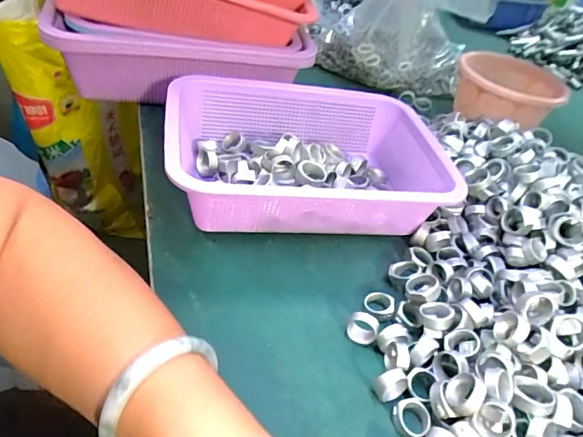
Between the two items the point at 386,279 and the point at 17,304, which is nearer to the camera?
the point at 17,304

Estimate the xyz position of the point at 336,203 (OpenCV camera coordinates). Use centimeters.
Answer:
(3.8, -1.2, 38.4)

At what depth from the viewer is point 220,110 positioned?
496mm

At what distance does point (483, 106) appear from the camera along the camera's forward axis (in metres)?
0.631

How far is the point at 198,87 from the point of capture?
1.546 feet

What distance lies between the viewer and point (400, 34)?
0.758 meters

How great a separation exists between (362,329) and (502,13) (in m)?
0.972

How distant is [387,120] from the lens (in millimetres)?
535

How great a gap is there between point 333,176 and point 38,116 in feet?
2.755

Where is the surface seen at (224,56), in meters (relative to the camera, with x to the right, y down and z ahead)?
(-0.074, -0.180, 0.510)

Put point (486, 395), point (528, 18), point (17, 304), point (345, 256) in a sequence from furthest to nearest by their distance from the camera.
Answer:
point (528, 18), point (345, 256), point (486, 395), point (17, 304)

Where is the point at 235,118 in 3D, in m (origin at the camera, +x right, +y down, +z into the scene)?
(-0.062, -0.110, 0.505)

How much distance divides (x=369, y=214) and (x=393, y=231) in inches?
2.05

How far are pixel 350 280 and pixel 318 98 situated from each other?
0.218 meters

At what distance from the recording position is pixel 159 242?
0.393 metres

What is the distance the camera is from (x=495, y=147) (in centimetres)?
51.5

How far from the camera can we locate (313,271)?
1.319 ft

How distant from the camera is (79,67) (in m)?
0.488

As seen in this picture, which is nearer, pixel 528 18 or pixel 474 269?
pixel 474 269

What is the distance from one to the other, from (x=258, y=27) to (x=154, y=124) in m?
0.162

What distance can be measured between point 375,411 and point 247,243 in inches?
6.90

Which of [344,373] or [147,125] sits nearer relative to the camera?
[344,373]

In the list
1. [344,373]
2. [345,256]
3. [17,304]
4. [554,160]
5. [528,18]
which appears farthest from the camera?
[528,18]
